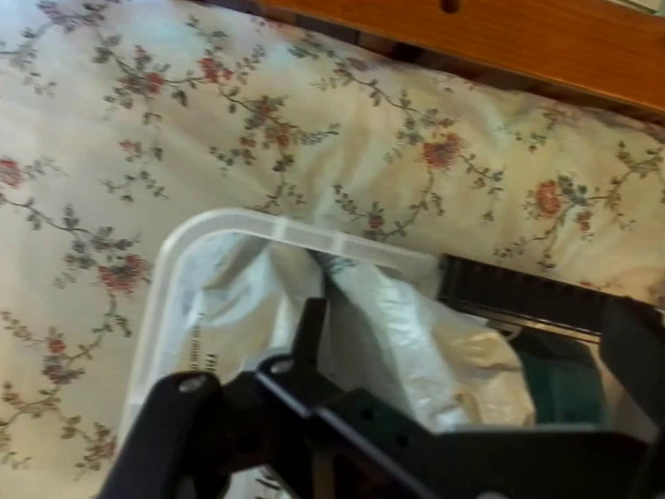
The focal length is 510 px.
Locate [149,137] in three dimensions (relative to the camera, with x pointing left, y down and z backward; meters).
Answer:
(0.159, -0.098, -0.461)

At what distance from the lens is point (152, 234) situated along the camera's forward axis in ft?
1.544

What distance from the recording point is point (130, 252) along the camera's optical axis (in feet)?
1.549

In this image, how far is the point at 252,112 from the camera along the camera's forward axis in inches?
18.29

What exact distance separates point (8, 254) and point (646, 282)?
61.8 cm

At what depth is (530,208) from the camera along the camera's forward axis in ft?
1.617

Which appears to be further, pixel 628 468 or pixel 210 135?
pixel 210 135

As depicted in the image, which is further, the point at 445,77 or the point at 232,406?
the point at 445,77

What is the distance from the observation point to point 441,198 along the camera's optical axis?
0.484 meters

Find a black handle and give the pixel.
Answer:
(516, 288)

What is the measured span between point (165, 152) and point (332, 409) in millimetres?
415

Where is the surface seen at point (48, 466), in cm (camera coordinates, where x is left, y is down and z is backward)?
(26.3, 20.2, -49.5)

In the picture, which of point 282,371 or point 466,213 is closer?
point 282,371

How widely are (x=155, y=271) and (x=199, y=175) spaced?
0.093m

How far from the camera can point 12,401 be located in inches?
19.10

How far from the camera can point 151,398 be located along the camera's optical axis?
0.350 feet

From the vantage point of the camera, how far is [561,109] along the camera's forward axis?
0.483 m

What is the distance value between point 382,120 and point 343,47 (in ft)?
0.246
